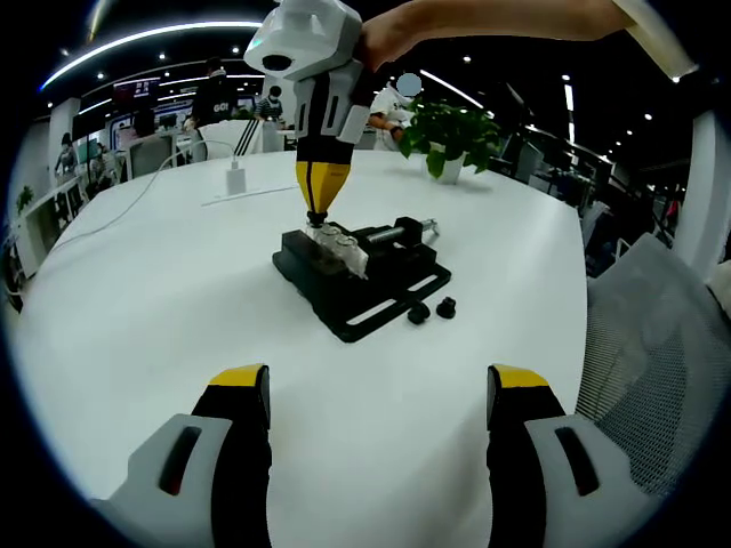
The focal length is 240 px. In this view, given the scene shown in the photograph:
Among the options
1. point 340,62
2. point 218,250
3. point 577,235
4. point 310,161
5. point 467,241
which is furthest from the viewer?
point 577,235

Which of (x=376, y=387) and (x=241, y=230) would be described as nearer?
(x=376, y=387)

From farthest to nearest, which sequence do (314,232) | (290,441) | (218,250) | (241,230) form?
1. (241,230)
2. (218,250)
3. (314,232)
4. (290,441)

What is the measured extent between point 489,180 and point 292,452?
4.287ft

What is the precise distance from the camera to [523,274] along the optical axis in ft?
1.002

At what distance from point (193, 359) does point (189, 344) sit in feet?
0.052

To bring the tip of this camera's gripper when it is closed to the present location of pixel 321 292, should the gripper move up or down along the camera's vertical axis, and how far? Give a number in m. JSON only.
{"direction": "up", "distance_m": 0.039}

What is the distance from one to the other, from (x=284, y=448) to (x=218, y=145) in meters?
1.140

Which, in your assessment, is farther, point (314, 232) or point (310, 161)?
point (314, 232)

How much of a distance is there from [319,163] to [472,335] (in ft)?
0.634

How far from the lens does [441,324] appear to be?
0.203 meters

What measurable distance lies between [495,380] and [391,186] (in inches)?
22.19

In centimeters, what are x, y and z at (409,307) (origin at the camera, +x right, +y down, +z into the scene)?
(3.1, 3.7, 21.4)

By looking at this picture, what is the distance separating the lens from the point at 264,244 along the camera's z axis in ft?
0.895

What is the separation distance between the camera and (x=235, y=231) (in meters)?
0.294

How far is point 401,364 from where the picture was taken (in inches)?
6.44

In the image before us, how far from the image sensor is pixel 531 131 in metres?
3.944

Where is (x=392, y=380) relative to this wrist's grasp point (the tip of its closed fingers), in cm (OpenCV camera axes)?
(0.8, 1.9, 3.6)

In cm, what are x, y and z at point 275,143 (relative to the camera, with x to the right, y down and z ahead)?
(-50.0, -62.1, 103.4)

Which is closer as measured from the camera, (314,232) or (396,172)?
(314,232)

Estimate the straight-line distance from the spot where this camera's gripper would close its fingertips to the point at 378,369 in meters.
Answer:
0.044

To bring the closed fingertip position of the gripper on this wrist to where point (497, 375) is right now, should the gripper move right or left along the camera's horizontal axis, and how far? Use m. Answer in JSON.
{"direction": "right", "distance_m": 0.053}

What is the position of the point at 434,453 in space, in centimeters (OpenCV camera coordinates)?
(3.5, 11.0, 10.8)

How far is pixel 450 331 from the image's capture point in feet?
0.647

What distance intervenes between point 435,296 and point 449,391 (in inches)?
4.22

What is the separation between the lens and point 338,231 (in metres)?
0.207

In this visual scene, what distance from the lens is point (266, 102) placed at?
127.21 inches
